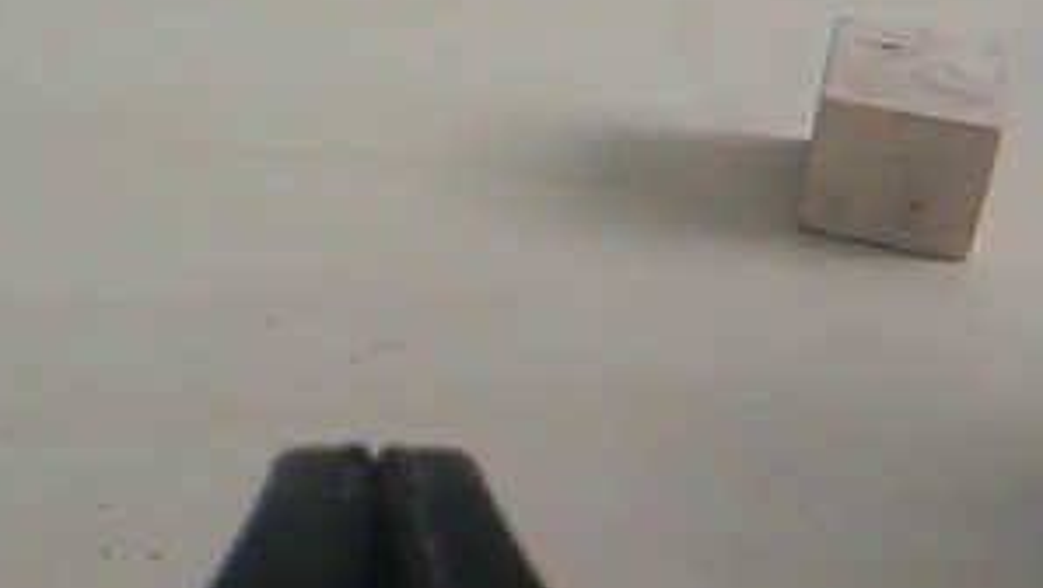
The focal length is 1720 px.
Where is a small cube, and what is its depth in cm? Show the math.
Location: (911, 117)
Edge pixels: (885, 248), (927, 31)
Span in pixels = √((927 − 885)² + (248 − 31)²) = 221 px
Actual span ≈ 5.3 cm
Distance = focal length × actual span / span in pixels = 1720 × 5.3 / 221 = 41.2 cm
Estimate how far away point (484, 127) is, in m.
0.450
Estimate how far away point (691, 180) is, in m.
0.433
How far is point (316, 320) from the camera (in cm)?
38.9
